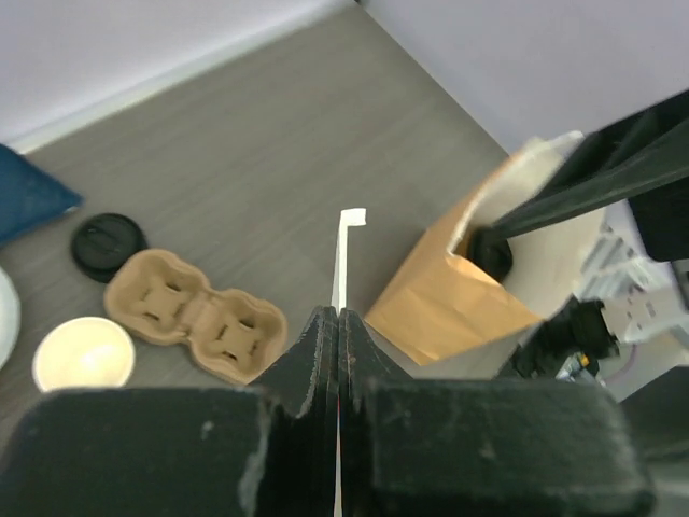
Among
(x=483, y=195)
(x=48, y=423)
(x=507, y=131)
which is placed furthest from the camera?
(x=507, y=131)

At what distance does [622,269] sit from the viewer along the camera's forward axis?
83.8 centimetres

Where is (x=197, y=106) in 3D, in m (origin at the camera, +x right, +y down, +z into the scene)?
(-0.246, -0.257, 0.698)

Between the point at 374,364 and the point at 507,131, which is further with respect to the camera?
the point at 507,131

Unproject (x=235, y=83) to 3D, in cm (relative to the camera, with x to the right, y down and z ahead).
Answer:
(-19.3, -31.1, 73.7)

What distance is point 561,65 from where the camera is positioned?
743 mm

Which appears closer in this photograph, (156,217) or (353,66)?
(156,217)

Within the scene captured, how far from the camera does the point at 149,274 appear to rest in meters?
0.538

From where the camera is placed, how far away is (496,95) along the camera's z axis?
857 millimetres

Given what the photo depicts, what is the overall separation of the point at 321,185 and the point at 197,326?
0.320 m

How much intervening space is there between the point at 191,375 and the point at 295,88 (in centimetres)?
52.7

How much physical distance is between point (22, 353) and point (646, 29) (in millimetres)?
971

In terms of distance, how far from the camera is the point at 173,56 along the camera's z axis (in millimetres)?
703

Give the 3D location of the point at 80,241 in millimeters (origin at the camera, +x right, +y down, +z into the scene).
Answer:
(-333, -24, 527)

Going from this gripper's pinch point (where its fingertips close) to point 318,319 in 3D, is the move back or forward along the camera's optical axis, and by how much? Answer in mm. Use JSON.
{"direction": "back", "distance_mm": 23}

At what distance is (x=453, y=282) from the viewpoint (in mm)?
434

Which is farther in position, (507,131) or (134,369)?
(507,131)

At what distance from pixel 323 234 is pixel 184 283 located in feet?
0.752

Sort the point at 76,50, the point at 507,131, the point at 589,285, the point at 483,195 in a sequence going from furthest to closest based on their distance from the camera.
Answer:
the point at 507,131 → the point at 589,285 → the point at 76,50 → the point at 483,195

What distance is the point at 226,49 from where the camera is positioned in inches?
29.88

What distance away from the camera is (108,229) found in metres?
0.539

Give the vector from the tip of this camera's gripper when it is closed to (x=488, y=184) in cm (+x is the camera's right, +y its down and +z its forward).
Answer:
(16.2, -10.3, 32.0)

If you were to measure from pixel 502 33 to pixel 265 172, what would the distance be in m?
0.516

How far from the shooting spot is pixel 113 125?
643 millimetres

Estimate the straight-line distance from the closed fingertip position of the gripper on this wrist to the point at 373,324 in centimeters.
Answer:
49.6

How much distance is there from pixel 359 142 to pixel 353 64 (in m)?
0.191

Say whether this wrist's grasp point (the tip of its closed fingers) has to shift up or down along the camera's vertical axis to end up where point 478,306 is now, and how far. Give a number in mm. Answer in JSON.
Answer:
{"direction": "down", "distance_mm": 30}
